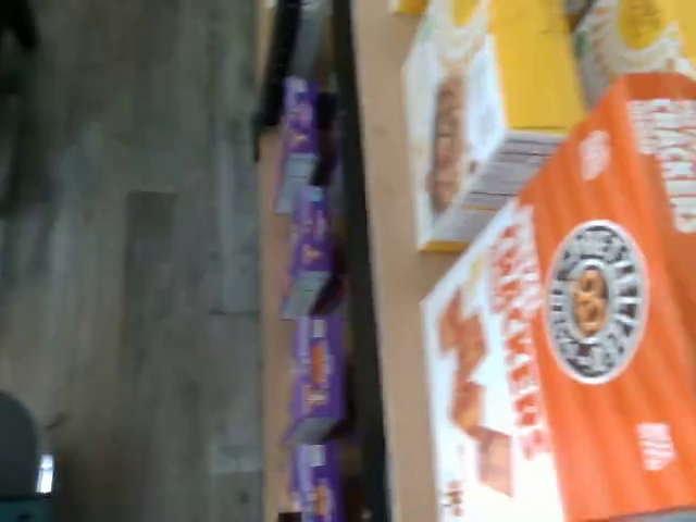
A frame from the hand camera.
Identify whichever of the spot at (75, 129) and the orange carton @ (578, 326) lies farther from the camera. The spot at (75, 129) is further away.
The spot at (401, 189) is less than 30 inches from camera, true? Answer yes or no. yes
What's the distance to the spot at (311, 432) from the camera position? That's 89.3 centimeters.
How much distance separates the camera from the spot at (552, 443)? It's roughly 24.7 centimeters from the lens.
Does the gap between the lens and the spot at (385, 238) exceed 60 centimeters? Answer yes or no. no
